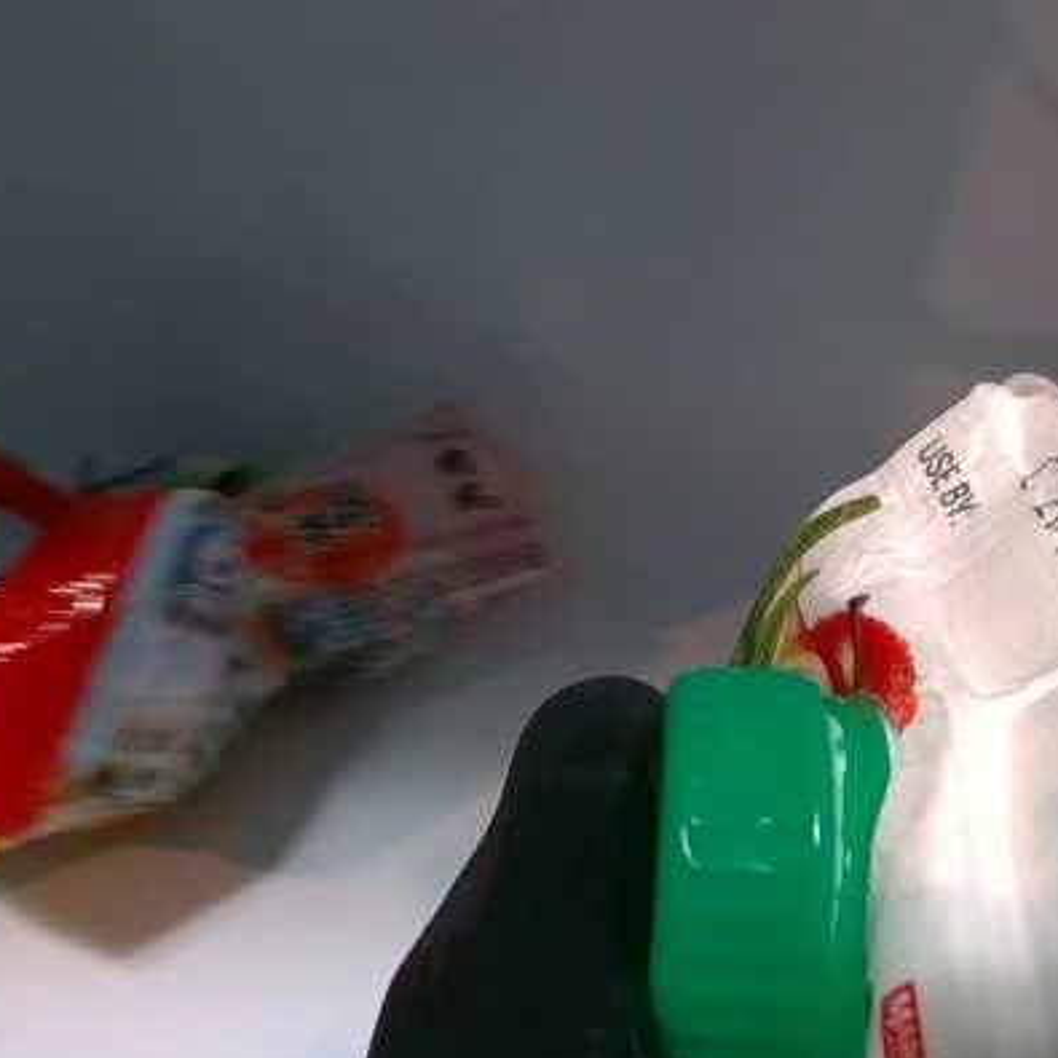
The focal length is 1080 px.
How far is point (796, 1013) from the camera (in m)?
0.065
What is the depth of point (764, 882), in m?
0.064
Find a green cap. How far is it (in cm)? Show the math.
Position in the image: (775, 764)
Opposite edges: (656, 882), (867, 899)
Size in pixels = √((867 − 656)² + (899 − 882)²) = 212 px
Physical size ≈ 1.3 cm
Distance = focal length × physical size ÷ size in pixels = 1080 × 1.3 ÷ 212 = 6.6 cm
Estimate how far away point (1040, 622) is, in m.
0.073
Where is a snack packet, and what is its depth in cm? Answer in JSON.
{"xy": [62, 695], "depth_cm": 15.0}
